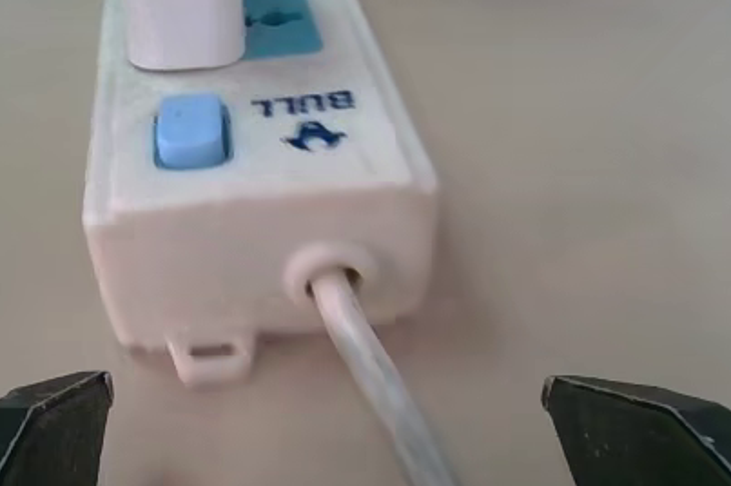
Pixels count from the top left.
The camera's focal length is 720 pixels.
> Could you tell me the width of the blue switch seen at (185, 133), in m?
0.012 m
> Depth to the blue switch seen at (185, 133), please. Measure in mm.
117 mm
